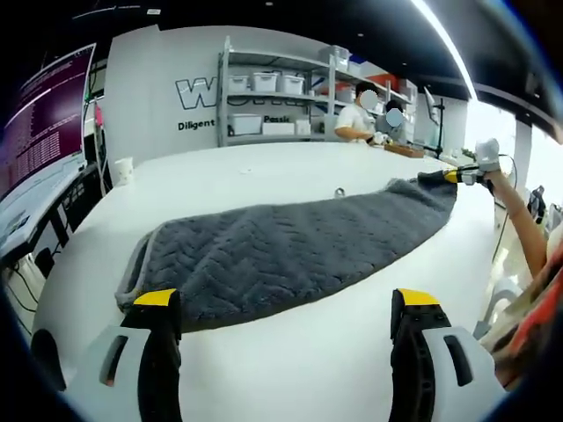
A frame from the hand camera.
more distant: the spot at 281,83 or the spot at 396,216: The spot at 281,83
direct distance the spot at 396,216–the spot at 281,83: 2.4 m
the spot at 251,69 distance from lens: 2.2 m
